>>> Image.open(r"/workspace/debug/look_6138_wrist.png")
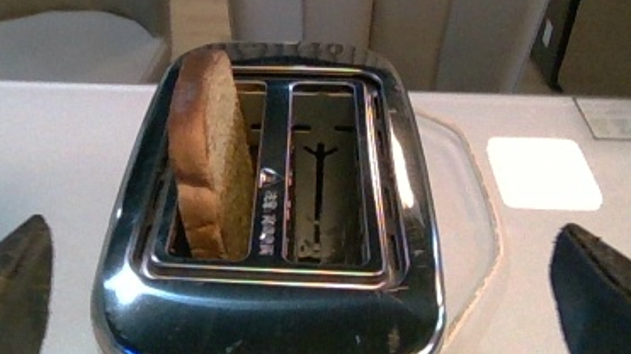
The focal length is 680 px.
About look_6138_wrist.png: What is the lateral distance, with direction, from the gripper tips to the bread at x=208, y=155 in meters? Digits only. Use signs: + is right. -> -0.026
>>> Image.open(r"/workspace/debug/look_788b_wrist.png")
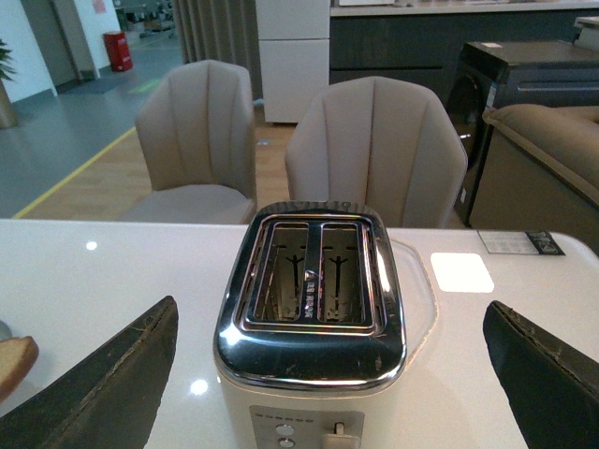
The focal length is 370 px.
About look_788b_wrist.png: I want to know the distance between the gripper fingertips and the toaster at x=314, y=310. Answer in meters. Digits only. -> 0.214
